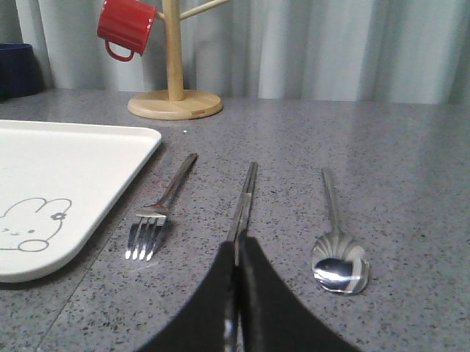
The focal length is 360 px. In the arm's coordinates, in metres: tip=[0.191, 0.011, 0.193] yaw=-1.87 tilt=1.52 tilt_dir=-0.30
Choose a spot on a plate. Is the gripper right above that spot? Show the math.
Plate: pixel (66, 172)
Going straight down, the gripper lands: below the picture
Error right in the picture ≈ -0.170 m
Error up in the picture ≈ 0.234 m
Picture right, in the arm's axes = (cos(yaw), sin(yaw)) = (cos(-1.87), sin(-1.87)) = (-0.295, -0.956)
Picture up, in the arm's axes = (-sin(yaw), cos(yaw)) = (0.956, -0.295)
Move = error right × picture right + error up × picture up = -0.170 × (-0.295, -0.956) + 0.234 × (0.956, -0.295) = (0.274, 0.093) m
New position = tip + move = (0.191, 0.011) + (0.274, 0.093) = (0.465, 0.104) m
Length of the move = √(0.274² + 0.093²) = 0.289 m
Lined up (within 0.02 m)? 0.289 ≥ 0.02, so no
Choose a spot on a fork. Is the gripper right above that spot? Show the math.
Fork: pixel (154, 215)
Going straight down, the gripper lands: below the picture
Error right in the picture ≈ -0.066 m
Error up in the picture ≈ 0.152 m
Picture right, in the arm's axes = (cos(yaw), sin(yaw)) = (cos(-1.87), sin(-1.87)) = (-0.295, -0.956)
Picture up, in the arm's axes = (-sin(yaw), cos(yaw)) = (0.956, -0.295)
Move = error right × picture right + error up × picture up = -0.066 × (-0.295, -0.956) + 0.152 × (0.956, -0.295) = (0.165, 0.018) m
New position = tip + move = (0.191, 0.011) + (0.165, 0.018) = (0.356, 0.029) m
Length of the move = √(0.165² + 0.018²) = 0.166 m
Lined up (within 0.02 m)? 0.166 ≥ 0.02, so no
